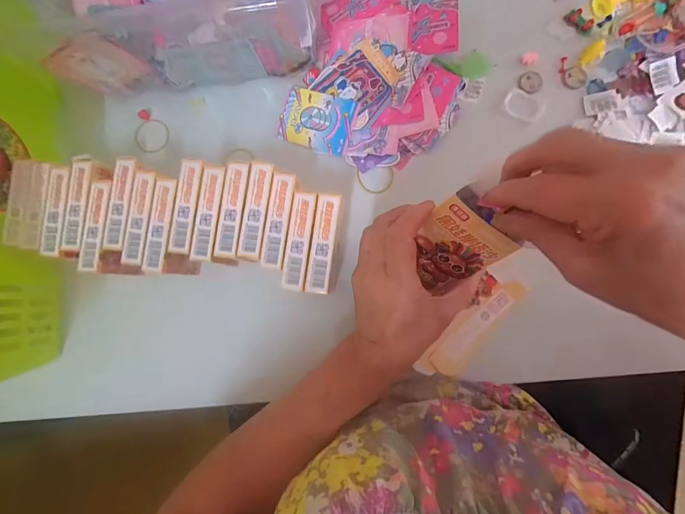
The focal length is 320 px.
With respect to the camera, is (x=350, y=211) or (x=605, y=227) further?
(x=350, y=211)

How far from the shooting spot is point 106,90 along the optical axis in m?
0.368

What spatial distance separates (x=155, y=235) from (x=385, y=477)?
27.5 cm

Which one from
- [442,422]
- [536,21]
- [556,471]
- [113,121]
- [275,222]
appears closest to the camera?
[556,471]

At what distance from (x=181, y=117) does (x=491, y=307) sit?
407 mm

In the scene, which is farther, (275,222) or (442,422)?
(275,222)

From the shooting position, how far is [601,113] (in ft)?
1.081

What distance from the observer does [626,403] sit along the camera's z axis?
41.3 centimetres

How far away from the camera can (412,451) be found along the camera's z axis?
0.225 m

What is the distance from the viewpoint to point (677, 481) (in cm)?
37.0

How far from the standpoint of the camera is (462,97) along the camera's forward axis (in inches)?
13.73

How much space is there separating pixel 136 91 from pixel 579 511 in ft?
1.785

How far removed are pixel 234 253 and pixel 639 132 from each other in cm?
41.6

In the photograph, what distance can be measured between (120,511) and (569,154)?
2.369 ft

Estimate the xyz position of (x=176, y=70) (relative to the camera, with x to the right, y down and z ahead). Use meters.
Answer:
(-0.179, -0.201, 0.343)

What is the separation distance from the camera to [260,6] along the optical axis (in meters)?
0.294

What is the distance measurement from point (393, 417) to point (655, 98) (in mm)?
404

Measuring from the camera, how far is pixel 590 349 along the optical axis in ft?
1.067

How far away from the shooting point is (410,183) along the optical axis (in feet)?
1.135

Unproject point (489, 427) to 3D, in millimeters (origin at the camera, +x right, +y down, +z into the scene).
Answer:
(117, 136, 253)

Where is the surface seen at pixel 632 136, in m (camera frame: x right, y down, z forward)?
(0.292, -0.121, 0.321)

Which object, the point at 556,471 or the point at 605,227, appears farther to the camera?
the point at 556,471

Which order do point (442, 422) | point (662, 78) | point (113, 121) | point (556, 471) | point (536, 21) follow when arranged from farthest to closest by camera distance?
1. point (113, 121)
2. point (536, 21)
3. point (662, 78)
4. point (442, 422)
5. point (556, 471)
